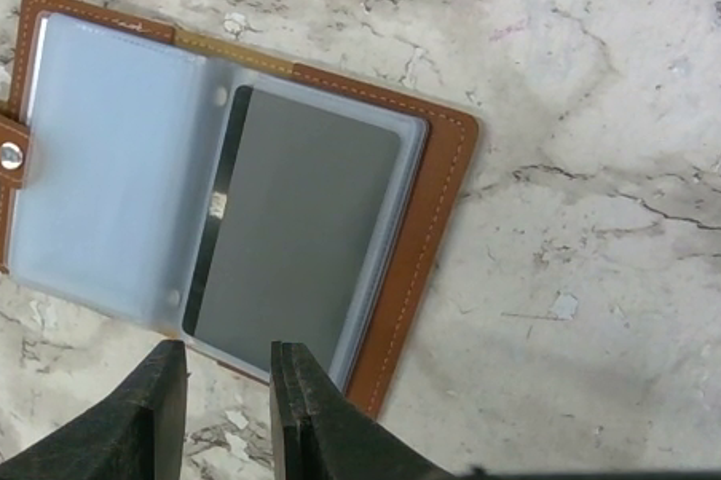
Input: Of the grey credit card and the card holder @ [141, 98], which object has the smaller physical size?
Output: grey credit card
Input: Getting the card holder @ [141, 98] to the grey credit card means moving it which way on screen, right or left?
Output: right
